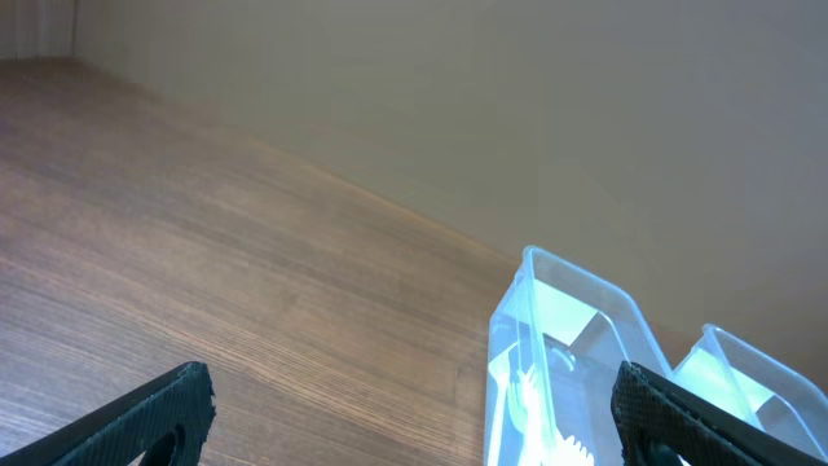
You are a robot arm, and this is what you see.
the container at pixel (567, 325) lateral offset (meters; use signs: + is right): 0.175
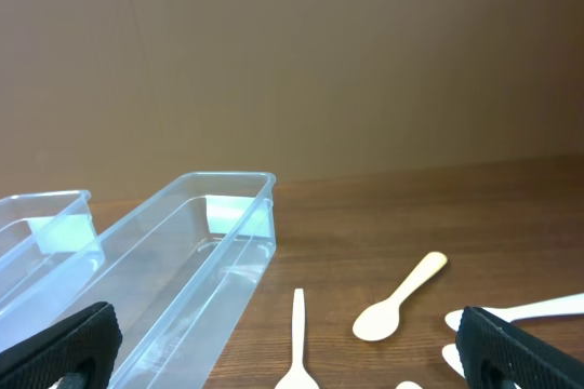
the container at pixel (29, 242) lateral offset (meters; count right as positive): -0.265
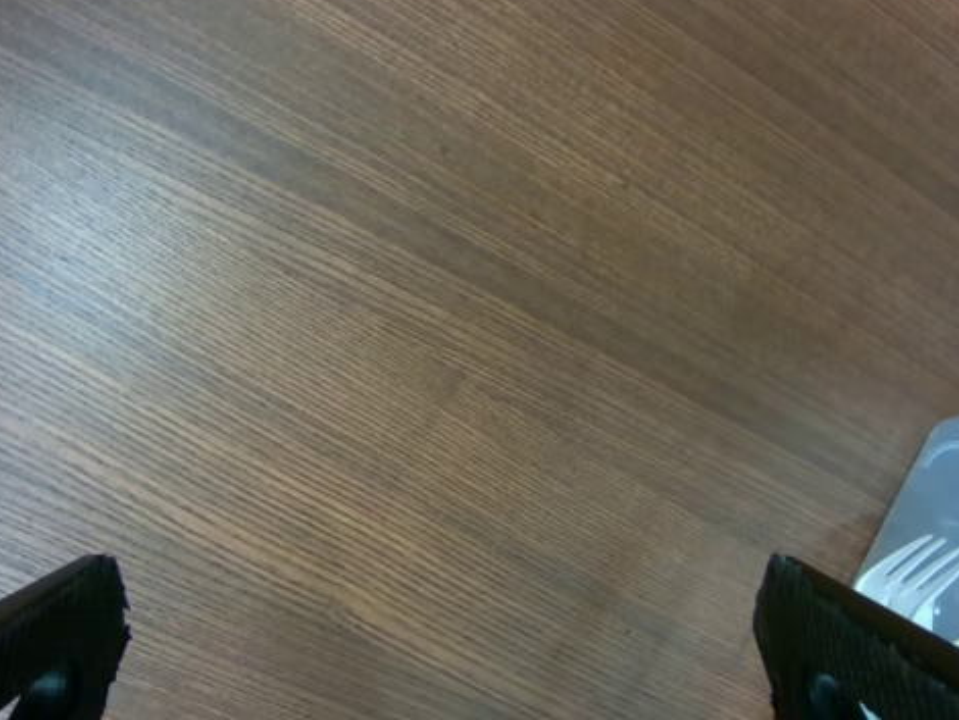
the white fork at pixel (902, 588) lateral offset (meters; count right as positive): 0.204
